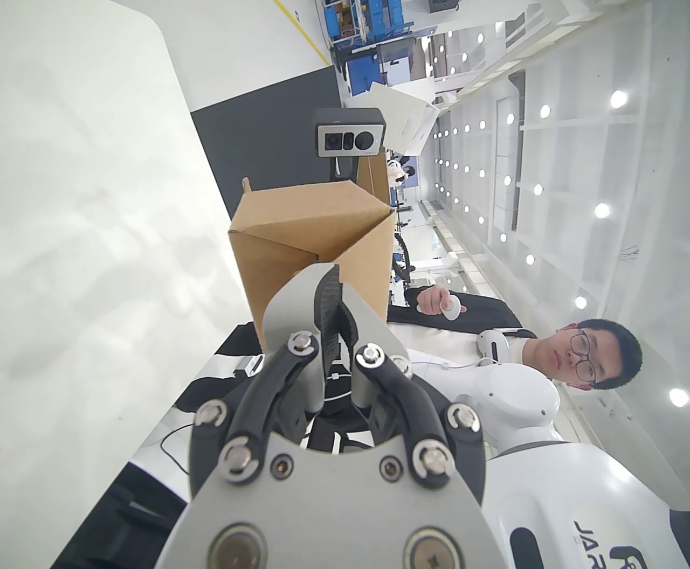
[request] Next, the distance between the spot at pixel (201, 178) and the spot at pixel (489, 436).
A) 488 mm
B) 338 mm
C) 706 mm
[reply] C
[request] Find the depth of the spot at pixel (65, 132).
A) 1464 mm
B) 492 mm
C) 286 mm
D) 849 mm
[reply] C
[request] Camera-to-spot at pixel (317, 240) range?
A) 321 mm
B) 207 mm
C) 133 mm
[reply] C
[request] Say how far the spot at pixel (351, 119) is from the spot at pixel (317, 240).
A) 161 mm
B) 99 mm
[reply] A
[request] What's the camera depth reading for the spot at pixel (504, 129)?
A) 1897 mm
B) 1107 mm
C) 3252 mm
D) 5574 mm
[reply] D
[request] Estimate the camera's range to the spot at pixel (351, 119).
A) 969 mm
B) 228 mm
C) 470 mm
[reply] B
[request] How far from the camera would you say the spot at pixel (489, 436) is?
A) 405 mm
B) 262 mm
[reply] A
